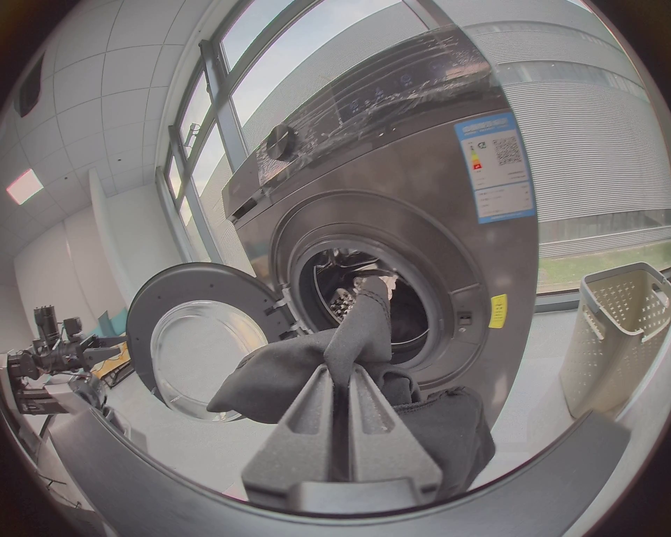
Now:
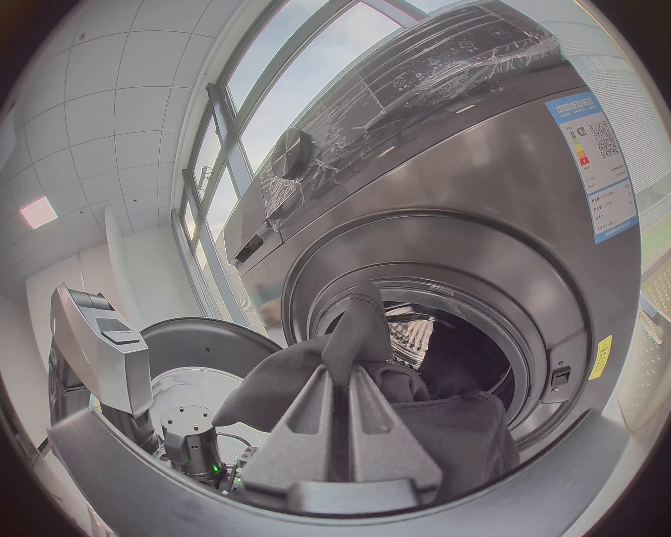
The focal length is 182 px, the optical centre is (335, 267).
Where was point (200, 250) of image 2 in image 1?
[185, 206]
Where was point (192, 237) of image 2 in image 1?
[177, 194]
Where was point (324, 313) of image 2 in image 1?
[300, 257]
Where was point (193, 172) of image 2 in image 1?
[180, 128]
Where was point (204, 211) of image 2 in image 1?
[190, 168]
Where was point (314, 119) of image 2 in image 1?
[299, 119]
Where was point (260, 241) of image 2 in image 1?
[254, 203]
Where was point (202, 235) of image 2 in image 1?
[188, 192]
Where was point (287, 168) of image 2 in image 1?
[279, 153]
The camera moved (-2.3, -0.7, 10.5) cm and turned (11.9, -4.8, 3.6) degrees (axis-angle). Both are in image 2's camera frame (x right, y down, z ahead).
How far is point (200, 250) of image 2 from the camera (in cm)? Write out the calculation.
In image 1: (185, 206)
Lens distortion: too large to triangulate
Depth ~ 269.6 cm
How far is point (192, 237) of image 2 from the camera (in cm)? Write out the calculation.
In image 1: (177, 194)
Lens distortion: too large to triangulate
Depth ~ 274.4 cm
